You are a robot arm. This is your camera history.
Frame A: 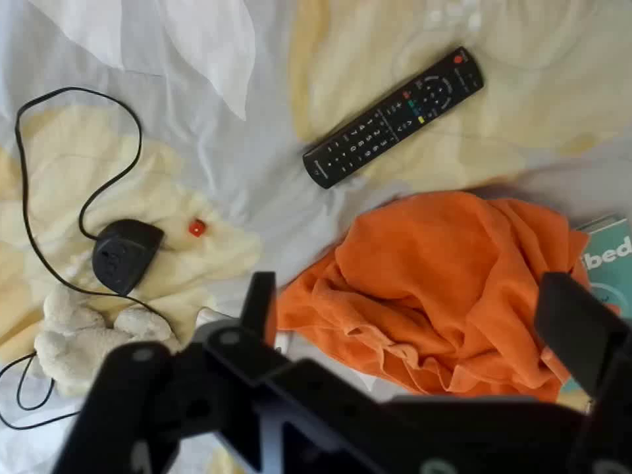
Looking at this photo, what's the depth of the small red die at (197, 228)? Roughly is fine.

About 602 mm

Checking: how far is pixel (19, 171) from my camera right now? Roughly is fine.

About 572 mm

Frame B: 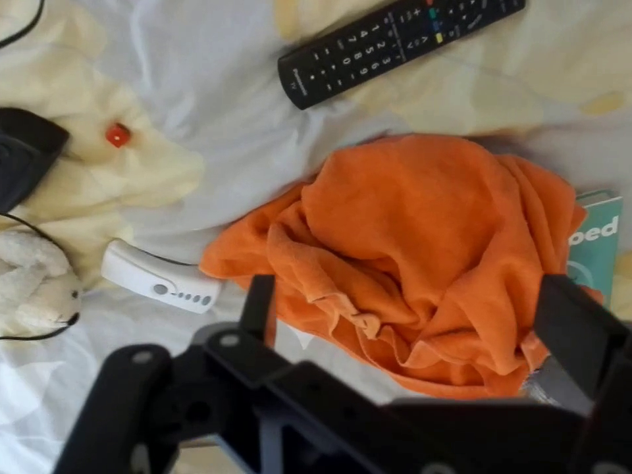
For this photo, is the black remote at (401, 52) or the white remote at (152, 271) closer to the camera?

The black remote

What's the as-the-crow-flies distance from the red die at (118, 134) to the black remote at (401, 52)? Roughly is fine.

About 264 mm

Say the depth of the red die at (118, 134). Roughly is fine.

About 441 mm

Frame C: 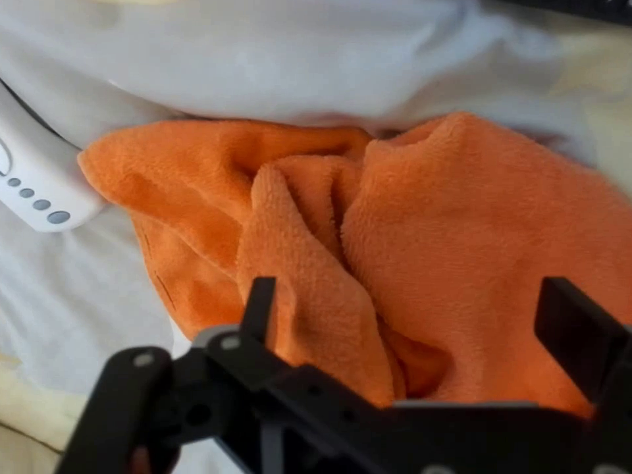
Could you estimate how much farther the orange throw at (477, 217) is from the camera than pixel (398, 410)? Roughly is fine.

About 120 mm

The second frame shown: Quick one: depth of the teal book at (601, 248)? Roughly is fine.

About 560 mm

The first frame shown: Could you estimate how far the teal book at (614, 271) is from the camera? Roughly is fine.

About 612 mm

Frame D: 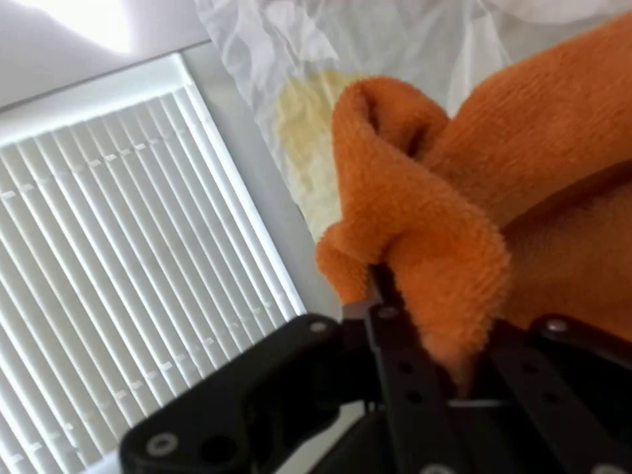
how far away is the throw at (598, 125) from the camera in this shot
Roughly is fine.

About 132 mm

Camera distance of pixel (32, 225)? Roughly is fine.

About 1228 mm

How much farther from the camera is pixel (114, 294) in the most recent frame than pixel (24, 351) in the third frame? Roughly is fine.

918 mm

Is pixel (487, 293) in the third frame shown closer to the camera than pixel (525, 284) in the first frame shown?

Yes

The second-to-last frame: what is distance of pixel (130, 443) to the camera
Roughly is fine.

About 83 mm

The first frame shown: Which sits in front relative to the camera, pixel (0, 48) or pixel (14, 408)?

Pixel (0, 48)

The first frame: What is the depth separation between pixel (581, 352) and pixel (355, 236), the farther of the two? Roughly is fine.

About 424 mm

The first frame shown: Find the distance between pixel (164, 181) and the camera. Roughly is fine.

About 578 mm

